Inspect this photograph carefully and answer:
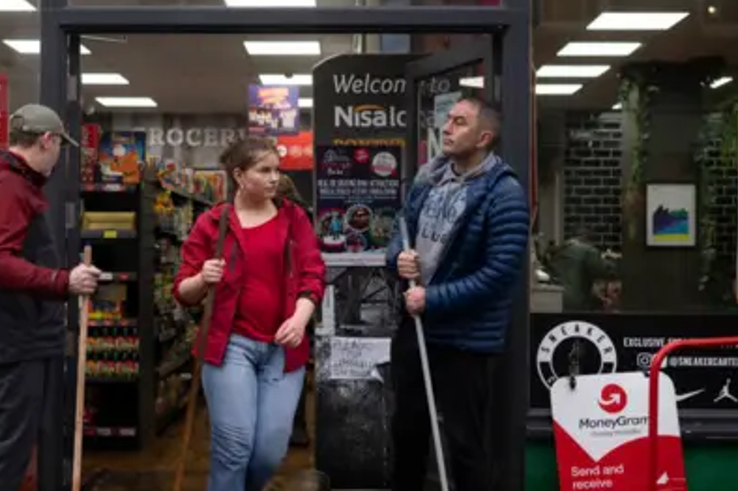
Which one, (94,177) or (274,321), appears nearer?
(274,321)

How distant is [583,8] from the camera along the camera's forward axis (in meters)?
5.85

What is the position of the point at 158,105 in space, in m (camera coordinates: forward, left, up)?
(18.09, 3.52, 2.34)

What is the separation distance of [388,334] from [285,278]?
187cm

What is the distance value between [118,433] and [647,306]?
3822mm

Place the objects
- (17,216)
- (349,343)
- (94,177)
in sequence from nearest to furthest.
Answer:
(17,216) → (349,343) → (94,177)

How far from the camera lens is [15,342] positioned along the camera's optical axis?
4.42 m

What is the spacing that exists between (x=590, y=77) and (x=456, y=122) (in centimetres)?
131

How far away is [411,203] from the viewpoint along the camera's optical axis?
16.9 ft

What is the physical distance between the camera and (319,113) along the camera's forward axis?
21.4ft

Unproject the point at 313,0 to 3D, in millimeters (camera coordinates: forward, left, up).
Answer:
(5437, 276, 1213)

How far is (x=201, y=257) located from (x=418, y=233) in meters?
1.06

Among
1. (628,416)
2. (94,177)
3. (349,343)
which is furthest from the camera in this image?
(94,177)

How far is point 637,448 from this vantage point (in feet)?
16.8

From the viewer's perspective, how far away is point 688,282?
18.7 ft

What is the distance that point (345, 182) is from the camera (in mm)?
6494

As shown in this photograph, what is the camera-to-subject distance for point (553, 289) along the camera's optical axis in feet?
18.4

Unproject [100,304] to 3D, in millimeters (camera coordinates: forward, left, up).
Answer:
(7648, 1912, -420)

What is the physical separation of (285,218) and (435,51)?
195 cm

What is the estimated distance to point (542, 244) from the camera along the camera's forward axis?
5635mm

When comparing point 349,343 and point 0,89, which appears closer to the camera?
point 0,89

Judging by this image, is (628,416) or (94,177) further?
(94,177)

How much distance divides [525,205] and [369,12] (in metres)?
1.29
